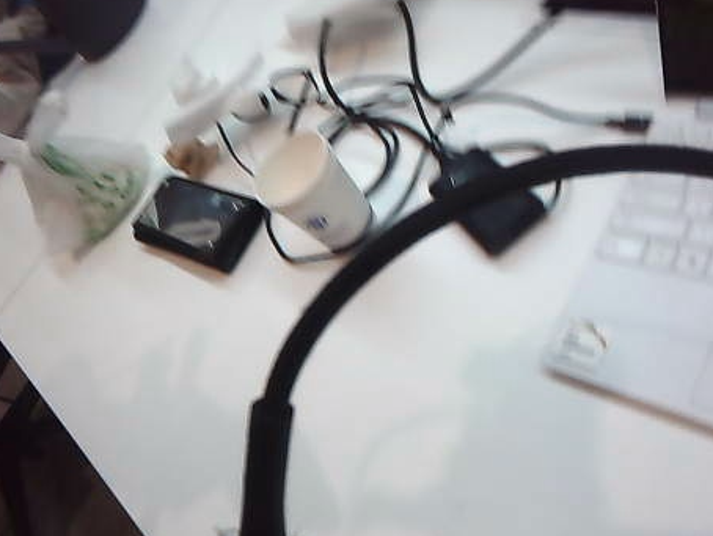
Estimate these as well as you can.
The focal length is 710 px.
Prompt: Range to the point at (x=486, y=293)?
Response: It's roughly 53.1 centimeters from the lens.

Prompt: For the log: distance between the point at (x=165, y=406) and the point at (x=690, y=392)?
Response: That's roughly 44.6 centimeters.

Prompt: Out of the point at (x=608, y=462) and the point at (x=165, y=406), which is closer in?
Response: The closer one is the point at (x=608, y=462).

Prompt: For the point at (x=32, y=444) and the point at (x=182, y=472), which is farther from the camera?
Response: It would be the point at (x=32, y=444).

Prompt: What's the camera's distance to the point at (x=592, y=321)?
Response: 46.7 centimeters from the camera.

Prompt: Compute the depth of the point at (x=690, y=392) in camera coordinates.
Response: Approximately 41.6 centimeters.

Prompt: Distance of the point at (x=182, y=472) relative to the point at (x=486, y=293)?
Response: Best guess: 30.0 centimeters.

